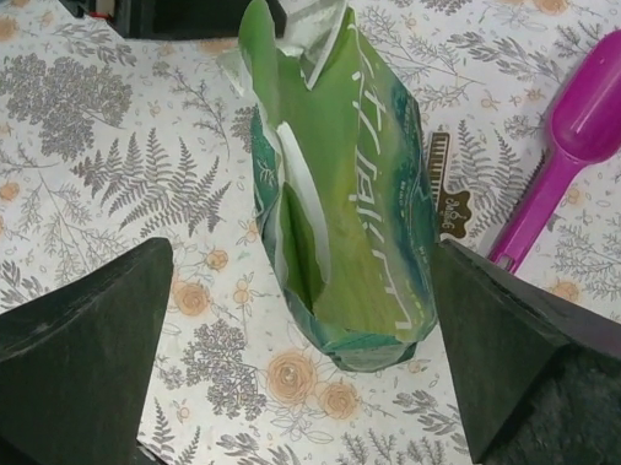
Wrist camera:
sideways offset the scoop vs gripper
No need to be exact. Right by 239 millimetres
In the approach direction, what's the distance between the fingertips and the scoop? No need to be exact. 239 millimetres
